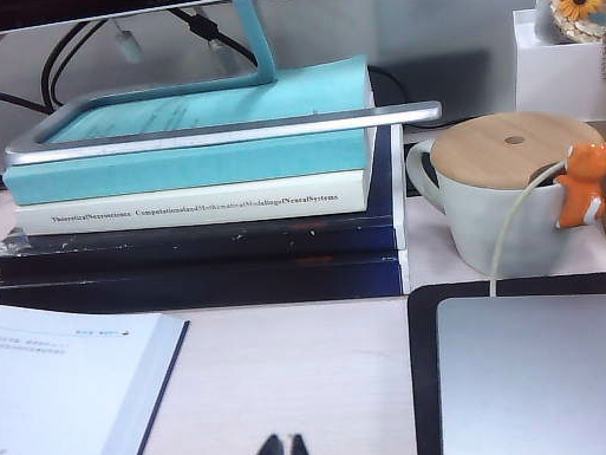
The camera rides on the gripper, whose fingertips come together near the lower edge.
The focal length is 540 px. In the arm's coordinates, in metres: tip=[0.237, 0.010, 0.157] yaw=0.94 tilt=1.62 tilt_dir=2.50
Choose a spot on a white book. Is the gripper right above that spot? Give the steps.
White book: at (193, 206)
Where the gripper would land: below the picture
Gap right in the picture ≈ -0.108 m
Gap up in the picture ≈ 0.260 m
Picture right, in the arm's axes = (cos(yaw), sin(yaw)) = (cos(0.94), sin(0.94)) = (0.590, 0.808)
Picture up, in the arm's axes = (-sin(yaw), cos(yaw)) = (-0.808, 0.590)
Move = gap right · picture right + gap up · picture up = -0.108 · (0.590, 0.808) + 0.260 · (-0.808, 0.590) = (-0.274, 0.066) m
New position = tip + move = (0.237, 0.010) + (-0.274, 0.066) = (-0.037, 0.076) m
Length of the move = √((-0.274)² + 0.066²) = 0.282 m
Lined up (within 0.02 m)? 0.282 ≥ 0.02, so no
